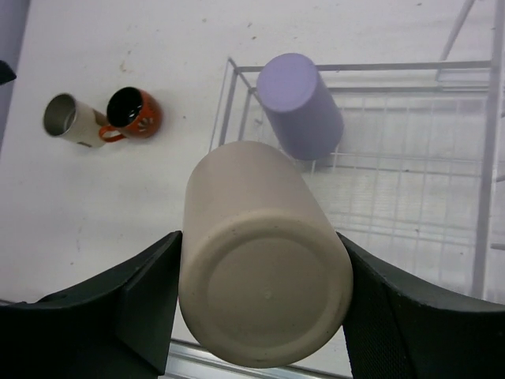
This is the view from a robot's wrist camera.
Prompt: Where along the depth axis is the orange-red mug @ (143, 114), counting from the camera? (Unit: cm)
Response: Close to 49.0 centimeters.

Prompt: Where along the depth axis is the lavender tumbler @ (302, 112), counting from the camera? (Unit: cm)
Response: Close to 29.1 centimeters.

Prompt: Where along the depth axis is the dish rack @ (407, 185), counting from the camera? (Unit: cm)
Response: Close to 40.6 centimeters.

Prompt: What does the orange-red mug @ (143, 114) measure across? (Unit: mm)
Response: Somewhere near 88 millimeters.

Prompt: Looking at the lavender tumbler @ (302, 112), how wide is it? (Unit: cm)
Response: I'd say 6.6 centimeters.

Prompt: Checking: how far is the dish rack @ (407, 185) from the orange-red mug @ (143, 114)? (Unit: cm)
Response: Around 40.5 centimeters, point to point.

